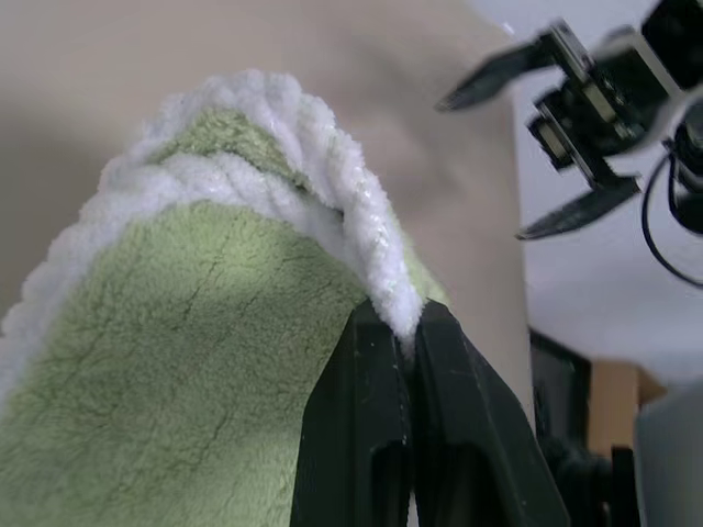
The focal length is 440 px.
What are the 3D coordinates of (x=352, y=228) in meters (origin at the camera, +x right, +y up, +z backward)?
(0.000, 0.007, -0.079)

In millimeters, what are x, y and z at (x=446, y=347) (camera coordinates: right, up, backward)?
(16, -14, -71)

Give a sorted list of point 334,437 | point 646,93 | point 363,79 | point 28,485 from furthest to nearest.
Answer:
point 363,79 > point 646,93 > point 28,485 > point 334,437

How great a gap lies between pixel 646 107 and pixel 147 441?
0.248m

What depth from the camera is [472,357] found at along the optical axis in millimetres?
71

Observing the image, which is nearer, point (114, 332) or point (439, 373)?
point (439, 373)

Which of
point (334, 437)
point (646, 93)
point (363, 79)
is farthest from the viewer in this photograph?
point (363, 79)

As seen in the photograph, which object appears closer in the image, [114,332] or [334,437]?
[334,437]

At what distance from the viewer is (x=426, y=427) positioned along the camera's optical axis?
0.065 meters

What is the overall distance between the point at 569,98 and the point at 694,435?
10.03 inches

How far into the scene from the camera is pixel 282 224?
0.097 m

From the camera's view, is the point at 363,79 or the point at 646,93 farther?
the point at 363,79

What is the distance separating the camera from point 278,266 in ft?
0.330

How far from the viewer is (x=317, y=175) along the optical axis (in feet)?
0.277

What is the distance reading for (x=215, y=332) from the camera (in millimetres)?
97

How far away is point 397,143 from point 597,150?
0.147 m

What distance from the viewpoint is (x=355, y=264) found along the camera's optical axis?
0.080 meters

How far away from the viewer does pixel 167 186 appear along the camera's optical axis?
9.2cm

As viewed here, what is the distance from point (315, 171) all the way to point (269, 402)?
55 mm

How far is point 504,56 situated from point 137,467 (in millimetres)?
250

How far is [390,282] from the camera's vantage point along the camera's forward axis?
7.6 cm

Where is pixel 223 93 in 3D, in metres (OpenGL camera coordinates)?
(-0.027, 0.036, -0.091)

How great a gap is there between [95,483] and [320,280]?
64mm
